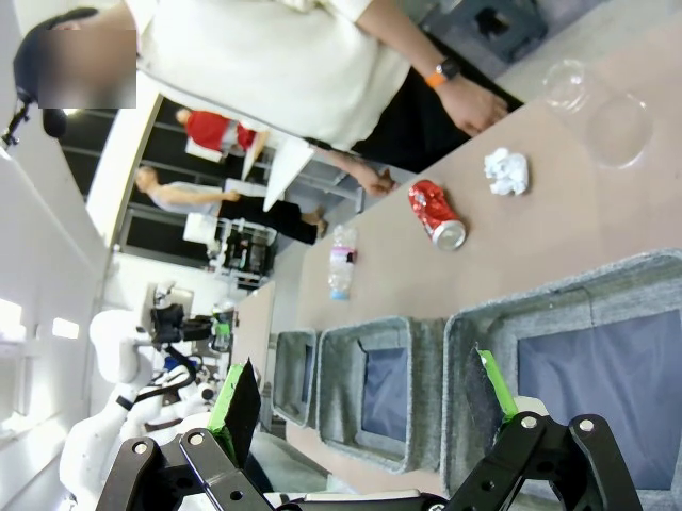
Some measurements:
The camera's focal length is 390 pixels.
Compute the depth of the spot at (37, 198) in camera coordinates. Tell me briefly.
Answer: The spot at (37, 198) sits about 2.35 m away.
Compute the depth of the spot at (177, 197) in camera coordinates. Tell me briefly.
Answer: The spot at (177, 197) sits about 2.99 m away.
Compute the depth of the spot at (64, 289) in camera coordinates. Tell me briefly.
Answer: The spot at (64, 289) sits about 3.27 m away.
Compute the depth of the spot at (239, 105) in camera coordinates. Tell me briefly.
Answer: The spot at (239, 105) sits about 0.67 m away.
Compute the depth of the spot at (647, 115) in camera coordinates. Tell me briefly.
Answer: The spot at (647, 115) sits about 0.29 m away.
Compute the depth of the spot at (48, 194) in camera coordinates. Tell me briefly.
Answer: The spot at (48, 194) sits about 2.54 m away.
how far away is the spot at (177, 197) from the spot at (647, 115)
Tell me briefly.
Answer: ~3.18 m
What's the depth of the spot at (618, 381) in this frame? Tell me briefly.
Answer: Close to 0.28 m.
